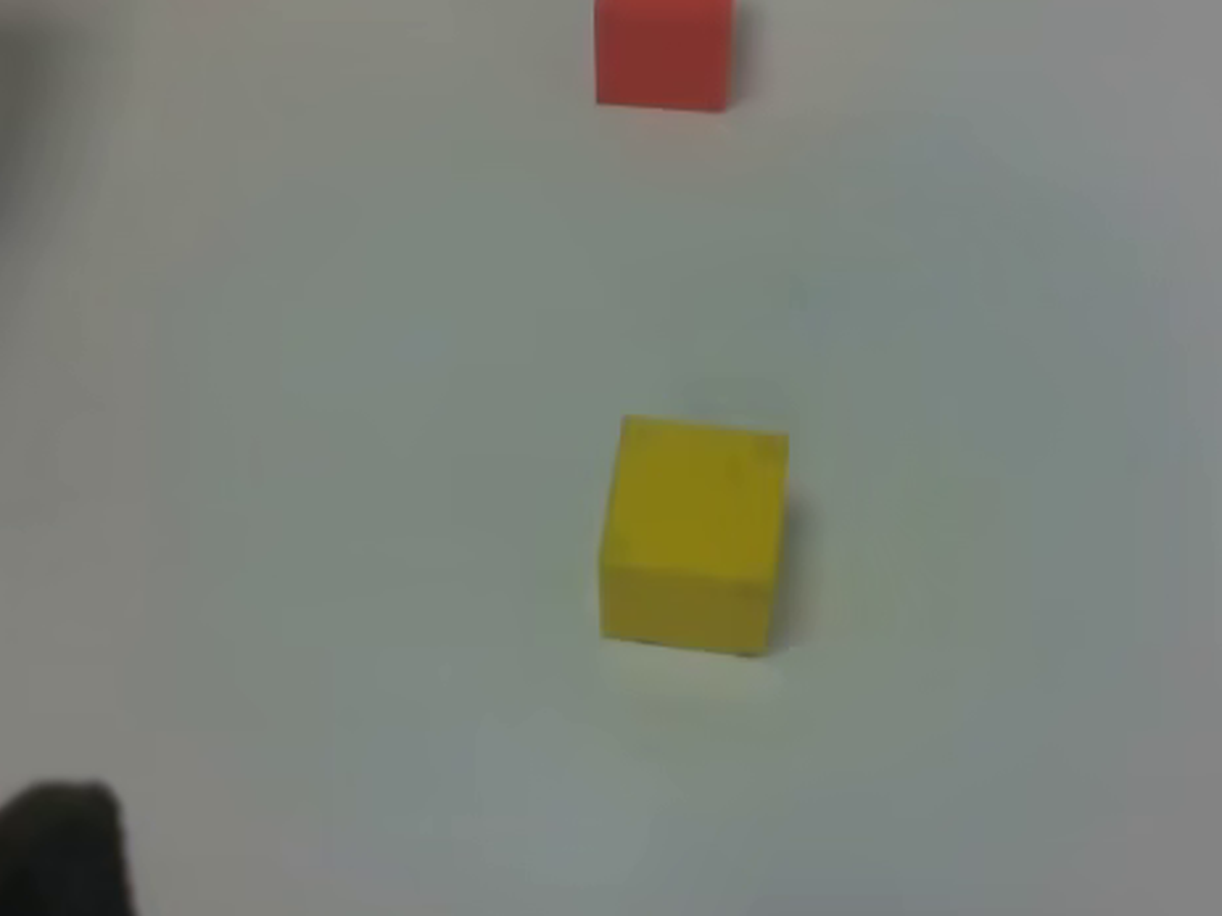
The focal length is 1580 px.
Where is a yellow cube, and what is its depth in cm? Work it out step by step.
Location: (692, 534)
Opposite edges: (679, 644), (706, 427)
Size in pixels = √((706 − 679)² + (644 − 427)²) = 219 px
Actual size ≈ 5.2 cm
Depth = focal length × actual size / size in pixels = 1580 × 5.2 / 219 = 37.5 cm
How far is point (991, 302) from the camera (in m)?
0.446
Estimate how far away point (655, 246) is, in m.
0.462
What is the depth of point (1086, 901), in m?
0.347
